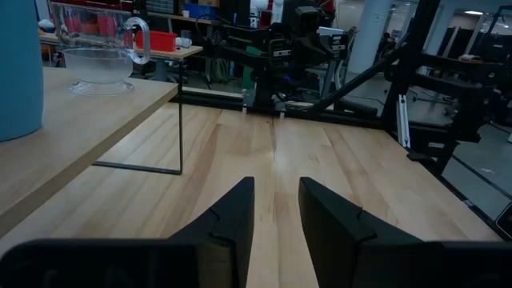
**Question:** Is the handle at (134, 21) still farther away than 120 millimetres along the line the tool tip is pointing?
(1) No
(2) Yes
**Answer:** 2

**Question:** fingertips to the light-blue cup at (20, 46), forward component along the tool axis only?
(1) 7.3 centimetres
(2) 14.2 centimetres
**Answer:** 1

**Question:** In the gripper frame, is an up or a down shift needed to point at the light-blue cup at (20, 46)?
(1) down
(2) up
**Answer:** 2

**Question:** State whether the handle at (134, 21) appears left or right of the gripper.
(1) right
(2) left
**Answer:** 2

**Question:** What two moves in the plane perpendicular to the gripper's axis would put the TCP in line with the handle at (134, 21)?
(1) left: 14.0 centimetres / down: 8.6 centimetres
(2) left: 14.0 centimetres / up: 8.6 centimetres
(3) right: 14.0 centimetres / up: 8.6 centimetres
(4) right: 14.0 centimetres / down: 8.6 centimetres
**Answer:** 2

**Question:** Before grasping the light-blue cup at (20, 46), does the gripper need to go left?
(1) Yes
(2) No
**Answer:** 1

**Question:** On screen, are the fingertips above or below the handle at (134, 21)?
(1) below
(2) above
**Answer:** 1

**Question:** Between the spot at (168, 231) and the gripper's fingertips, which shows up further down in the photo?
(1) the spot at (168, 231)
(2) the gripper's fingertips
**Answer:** 1

